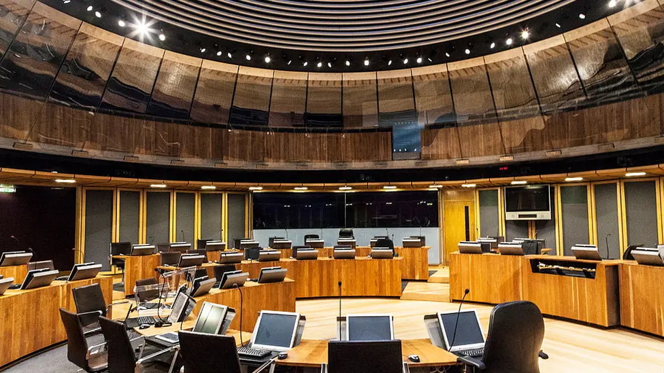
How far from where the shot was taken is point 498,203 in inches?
470

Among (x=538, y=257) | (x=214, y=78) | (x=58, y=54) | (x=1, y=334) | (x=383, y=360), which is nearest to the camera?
(x=383, y=360)

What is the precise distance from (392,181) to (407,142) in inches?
45.6

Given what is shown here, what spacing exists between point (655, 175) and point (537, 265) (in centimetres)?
384

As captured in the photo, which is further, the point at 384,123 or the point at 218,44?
the point at 384,123

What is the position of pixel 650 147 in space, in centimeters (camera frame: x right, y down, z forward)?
(577, -71, 752)

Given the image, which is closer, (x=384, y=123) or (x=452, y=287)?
(x=452, y=287)

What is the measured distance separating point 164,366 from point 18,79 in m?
6.79

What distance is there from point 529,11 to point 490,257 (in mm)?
4606

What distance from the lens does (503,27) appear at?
8.16 meters

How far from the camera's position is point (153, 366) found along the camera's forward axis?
13.0 feet

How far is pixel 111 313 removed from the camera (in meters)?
6.12

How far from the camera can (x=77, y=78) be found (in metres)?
8.86

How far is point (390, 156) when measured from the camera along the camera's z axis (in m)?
11.0

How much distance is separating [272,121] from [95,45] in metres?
4.41

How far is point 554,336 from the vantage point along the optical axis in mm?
5938

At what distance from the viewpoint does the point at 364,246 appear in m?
11.3

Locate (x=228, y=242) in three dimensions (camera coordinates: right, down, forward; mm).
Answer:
(-3109, 1703, 12531)

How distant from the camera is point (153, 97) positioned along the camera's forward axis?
10172 mm

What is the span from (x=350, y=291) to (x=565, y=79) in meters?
6.95

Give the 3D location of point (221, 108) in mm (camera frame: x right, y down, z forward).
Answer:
(-2952, -2089, 11094)

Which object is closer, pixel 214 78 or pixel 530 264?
pixel 530 264

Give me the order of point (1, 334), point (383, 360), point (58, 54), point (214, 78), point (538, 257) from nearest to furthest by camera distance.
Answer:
point (383, 360)
point (1, 334)
point (538, 257)
point (58, 54)
point (214, 78)
